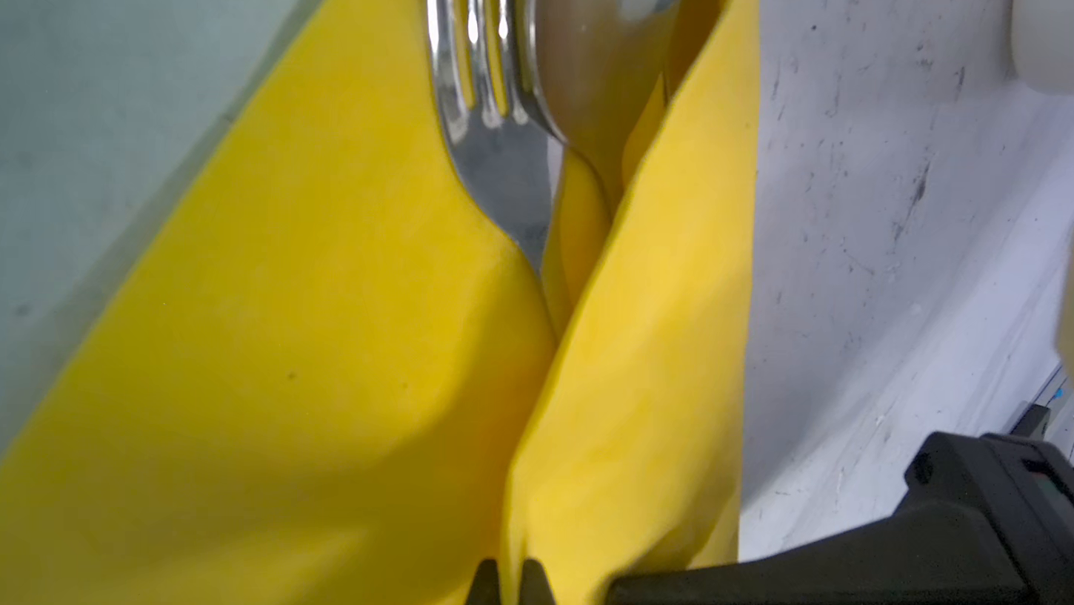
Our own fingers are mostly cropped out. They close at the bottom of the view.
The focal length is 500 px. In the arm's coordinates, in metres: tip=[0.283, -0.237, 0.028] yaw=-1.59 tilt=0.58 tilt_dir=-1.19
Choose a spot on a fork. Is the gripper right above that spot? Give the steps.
Fork: at (486, 97)
Where the gripper would land: (487, 562)
Error right in the image ≈ 0.000 m
Error up in the image ≈ 0.082 m
Image right, in the arm's axes = (cos(yaw), sin(yaw)) = (cos(-1.59), sin(-1.59)) = (-0.019, -1.000)
Image up, in the arm's axes = (-sin(yaw), cos(yaw)) = (1.000, -0.019)
Move = error right × image right + error up × image up = 0.000 × (-0.019, -1.000) + 0.082 × (1.000, -0.019) = (0.082, -0.002) m
Goal = tip + move = (0.283, -0.237) + (0.082, -0.002) = (0.365, -0.239) m
Distance to move = √(0.082² + (-0.002)²) = 0.082 m
Lined up (within 0.02 m)? 0.082 ≥ 0.02, so no
